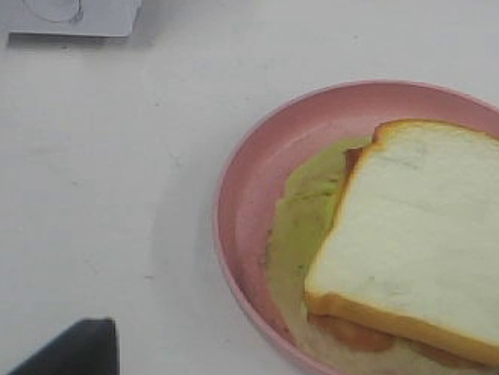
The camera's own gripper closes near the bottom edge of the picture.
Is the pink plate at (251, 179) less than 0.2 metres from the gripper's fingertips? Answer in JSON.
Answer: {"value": false}
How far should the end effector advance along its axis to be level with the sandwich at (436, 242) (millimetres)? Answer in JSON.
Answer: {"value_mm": 236}
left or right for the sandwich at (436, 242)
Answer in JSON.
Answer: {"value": "right"}
